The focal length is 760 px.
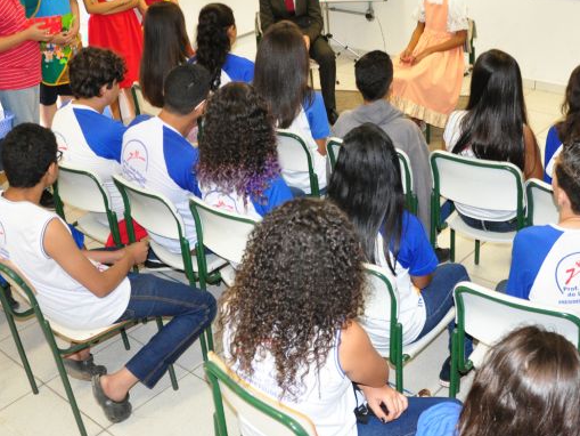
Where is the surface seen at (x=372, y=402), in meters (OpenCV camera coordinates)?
(0.24, 0.54, 2.24)

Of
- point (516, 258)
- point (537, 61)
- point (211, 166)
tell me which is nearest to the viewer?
point (516, 258)

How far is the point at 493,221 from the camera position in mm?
3428

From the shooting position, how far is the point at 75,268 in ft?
9.10

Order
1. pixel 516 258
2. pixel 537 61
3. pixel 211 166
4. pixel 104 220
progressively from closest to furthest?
pixel 516 258 → pixel 211 166 → pixel 104 220 → pixel 537 61

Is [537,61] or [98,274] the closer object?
[98,274]

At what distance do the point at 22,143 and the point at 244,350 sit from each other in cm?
133

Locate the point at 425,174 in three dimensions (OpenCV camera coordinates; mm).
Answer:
(647, -209, 3589)

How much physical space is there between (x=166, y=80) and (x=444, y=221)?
1.52 metres

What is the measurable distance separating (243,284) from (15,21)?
11.3 ft

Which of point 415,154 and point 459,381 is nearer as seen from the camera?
point 459,381

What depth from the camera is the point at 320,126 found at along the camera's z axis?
4134mm

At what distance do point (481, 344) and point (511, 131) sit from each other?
1163mm

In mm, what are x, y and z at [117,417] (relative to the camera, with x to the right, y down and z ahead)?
(-705, 816, 3139)

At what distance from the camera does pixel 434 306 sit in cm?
285

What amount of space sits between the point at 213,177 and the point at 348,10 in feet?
15.8

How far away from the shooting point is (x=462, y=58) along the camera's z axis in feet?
17.6

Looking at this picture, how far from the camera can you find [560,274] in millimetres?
2382

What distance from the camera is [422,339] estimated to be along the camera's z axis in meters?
2.79

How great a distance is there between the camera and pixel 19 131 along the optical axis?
2.82 meters

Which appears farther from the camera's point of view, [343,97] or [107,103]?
[343,97]

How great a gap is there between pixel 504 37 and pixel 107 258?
14.6 ft

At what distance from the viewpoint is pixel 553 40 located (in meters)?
6.10
